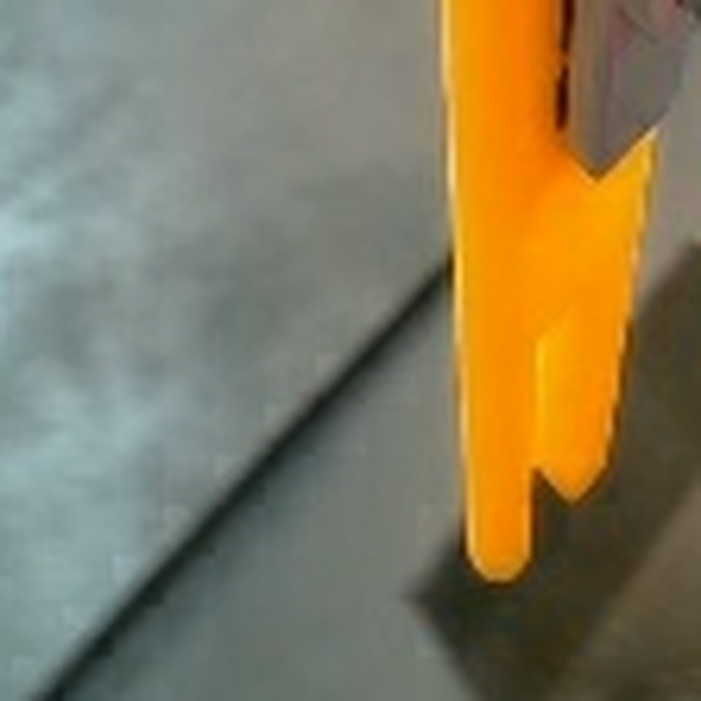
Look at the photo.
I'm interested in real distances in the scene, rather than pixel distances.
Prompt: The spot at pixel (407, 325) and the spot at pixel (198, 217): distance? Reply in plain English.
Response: Best guess: 0.086 m.

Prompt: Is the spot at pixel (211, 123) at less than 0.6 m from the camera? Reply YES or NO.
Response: YES

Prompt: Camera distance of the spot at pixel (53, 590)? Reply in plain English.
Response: The camera is 0.355 m from the spot at pixel (53, 590).

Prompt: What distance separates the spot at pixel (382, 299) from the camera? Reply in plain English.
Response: Depth: 0.391 m.

